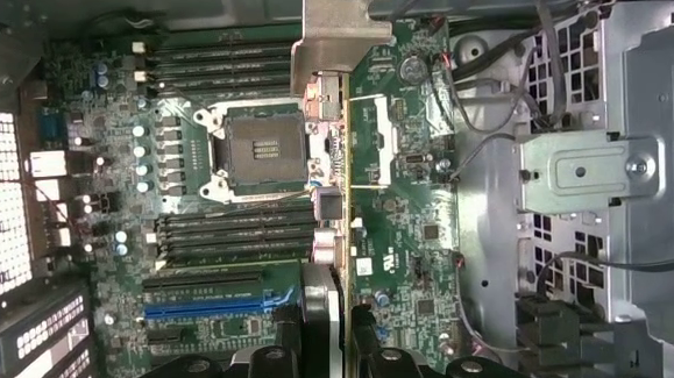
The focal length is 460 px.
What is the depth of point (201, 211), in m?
0.35
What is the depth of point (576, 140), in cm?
27.3
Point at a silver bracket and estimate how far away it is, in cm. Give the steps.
Pixel: (574, 171)
Edges: (521, 175), (659, 167)
Size in pixels = sqrt((659 - 521)^2 + (175 - 167)^2) = 138 px
Actual size ≈ 8.8 cm
Distance from the camera = focal length * actual size / size in pixels = 460 * 8.8 / 138 = 29.3 cm
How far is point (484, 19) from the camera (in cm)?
35.6
